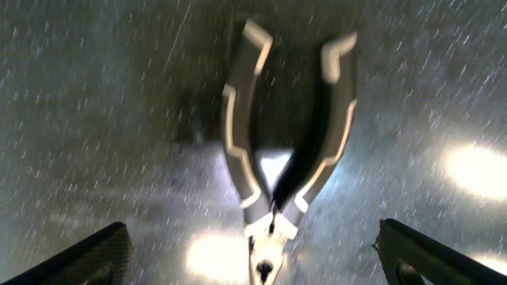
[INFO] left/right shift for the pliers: Right by 0.4 in.
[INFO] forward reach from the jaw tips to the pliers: 1.3 in.
